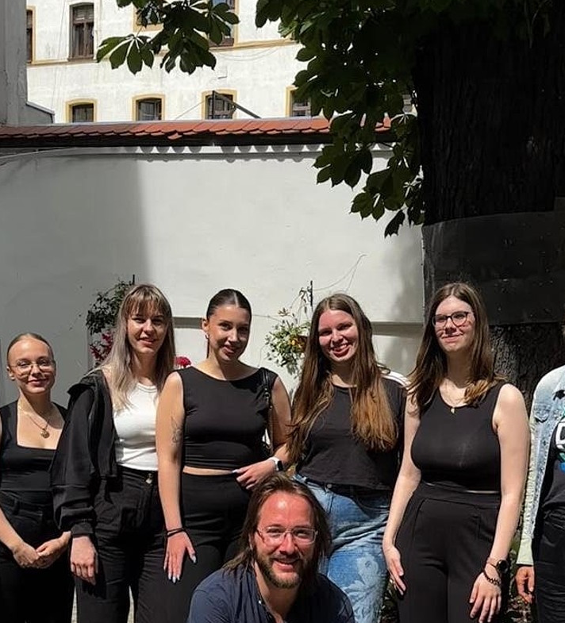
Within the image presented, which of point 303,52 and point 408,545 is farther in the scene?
point 303,52

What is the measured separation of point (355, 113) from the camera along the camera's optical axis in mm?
6181

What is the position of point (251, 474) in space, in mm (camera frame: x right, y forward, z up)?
(-119, 3990, -622)

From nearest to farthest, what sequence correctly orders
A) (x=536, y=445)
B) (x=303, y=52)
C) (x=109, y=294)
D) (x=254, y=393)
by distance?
(x=536, y=445) < (x=254, y=393) < (x=303, y=52) < (x=109, y=294)

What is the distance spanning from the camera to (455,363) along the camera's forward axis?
3.66m

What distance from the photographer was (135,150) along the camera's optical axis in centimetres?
1203

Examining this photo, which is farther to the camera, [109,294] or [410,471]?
[109,294]

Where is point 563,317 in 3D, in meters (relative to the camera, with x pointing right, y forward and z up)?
(1.20, 4.43, -0.03)

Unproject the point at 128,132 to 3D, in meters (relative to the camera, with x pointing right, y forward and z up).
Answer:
(-1.70, 12.05, 1.99)

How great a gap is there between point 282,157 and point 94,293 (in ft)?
9.05

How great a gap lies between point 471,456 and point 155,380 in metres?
1.35

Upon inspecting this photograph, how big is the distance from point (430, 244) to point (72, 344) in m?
8.34

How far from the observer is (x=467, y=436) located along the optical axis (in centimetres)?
355

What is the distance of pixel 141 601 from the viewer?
4073 millimetres

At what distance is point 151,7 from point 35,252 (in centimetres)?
707

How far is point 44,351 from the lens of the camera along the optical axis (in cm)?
417

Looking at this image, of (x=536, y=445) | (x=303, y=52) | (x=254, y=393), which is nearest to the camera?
(x=536, y=445)

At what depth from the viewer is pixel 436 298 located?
144 inches

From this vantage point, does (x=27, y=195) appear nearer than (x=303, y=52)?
No

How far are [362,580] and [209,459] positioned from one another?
2.43ft

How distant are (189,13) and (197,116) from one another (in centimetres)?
3055

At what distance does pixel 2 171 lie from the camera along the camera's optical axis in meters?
12.9

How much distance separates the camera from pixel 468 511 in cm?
354
